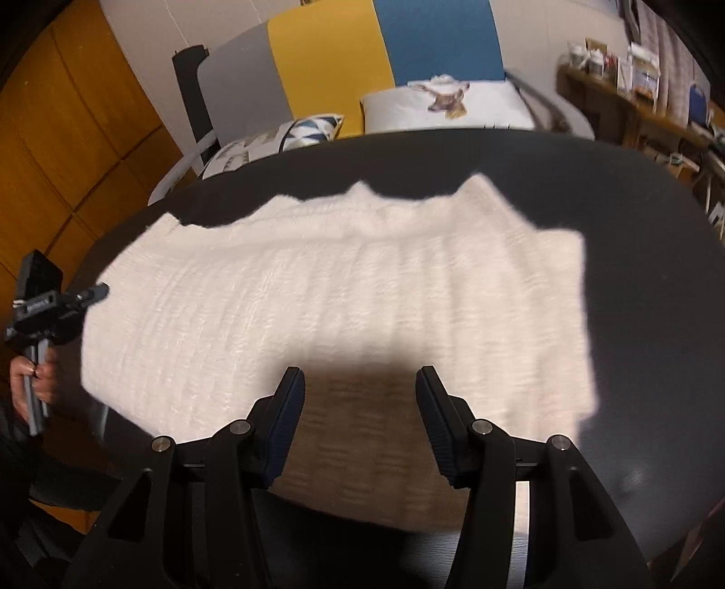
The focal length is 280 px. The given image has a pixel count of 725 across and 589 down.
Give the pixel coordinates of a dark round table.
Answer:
(657, 272)

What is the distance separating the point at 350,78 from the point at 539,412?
1008mm

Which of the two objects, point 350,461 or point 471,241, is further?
point 471,241

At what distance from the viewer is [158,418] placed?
0.166 meters

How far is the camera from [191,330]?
0.201m

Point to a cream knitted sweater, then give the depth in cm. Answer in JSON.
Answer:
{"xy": [340, 290], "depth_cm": 18.7}

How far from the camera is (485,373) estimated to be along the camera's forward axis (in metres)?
0.133

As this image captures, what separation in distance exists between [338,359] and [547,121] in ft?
2.493

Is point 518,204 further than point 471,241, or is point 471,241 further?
point 518,204

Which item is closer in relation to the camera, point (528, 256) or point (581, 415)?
point (581, 415)

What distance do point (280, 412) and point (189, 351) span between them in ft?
0.487

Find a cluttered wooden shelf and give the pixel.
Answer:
(635,91)

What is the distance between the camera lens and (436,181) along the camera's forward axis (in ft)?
0.955

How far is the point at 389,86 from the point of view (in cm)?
71.1

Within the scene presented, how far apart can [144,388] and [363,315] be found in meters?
0.201

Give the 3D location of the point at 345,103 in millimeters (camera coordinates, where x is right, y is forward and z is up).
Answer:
(-42, 787, 689)

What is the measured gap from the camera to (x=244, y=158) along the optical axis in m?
0.740

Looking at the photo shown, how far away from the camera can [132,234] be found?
0.523m

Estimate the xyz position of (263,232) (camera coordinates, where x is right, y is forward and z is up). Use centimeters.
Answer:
(-9.7, 27.1, 7.3)

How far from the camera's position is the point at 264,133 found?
79.7cm
